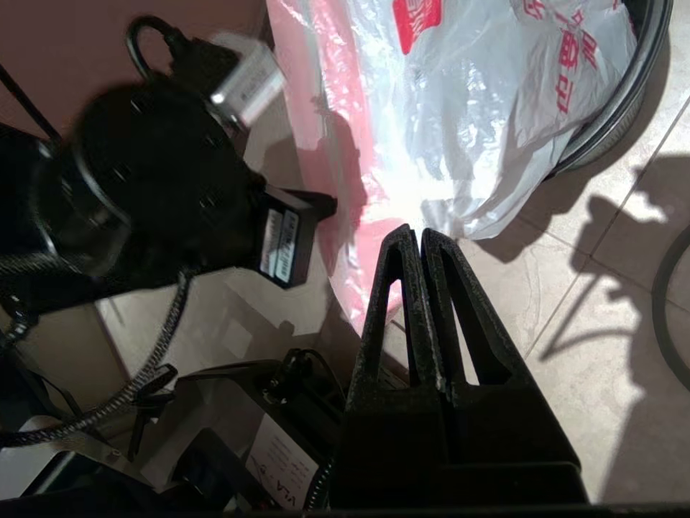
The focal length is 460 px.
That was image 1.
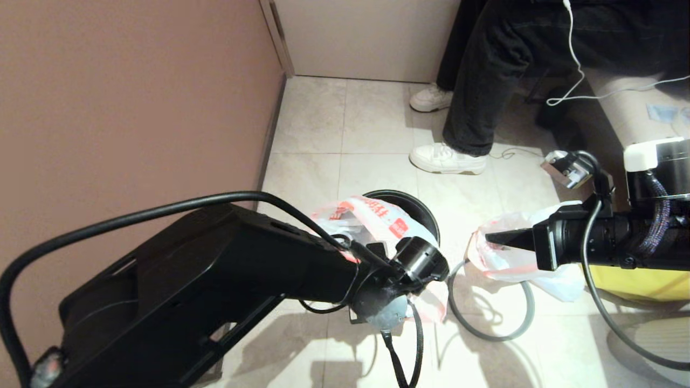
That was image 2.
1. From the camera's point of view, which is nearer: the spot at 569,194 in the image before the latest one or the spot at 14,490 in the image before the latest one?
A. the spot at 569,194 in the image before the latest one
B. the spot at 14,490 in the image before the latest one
B
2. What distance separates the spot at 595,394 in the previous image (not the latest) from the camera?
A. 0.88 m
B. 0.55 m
B
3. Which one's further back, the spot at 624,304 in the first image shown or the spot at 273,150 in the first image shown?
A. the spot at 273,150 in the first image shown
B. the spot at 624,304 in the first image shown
A
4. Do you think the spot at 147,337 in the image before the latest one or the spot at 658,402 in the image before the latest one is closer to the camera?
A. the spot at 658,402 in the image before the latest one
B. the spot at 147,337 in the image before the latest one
A
